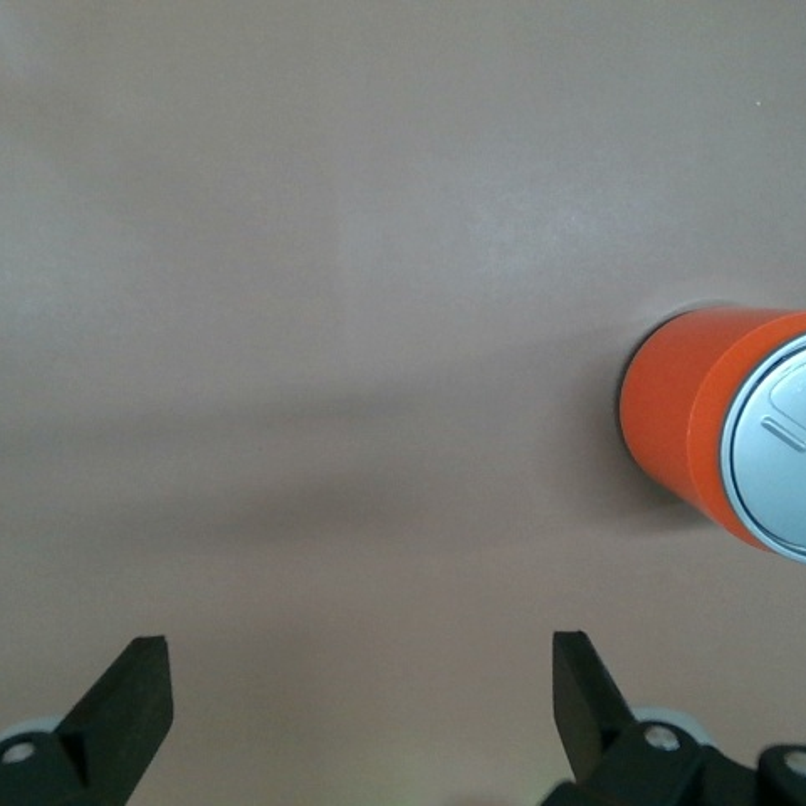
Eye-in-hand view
the orange can distance along gripper axis	10 in.
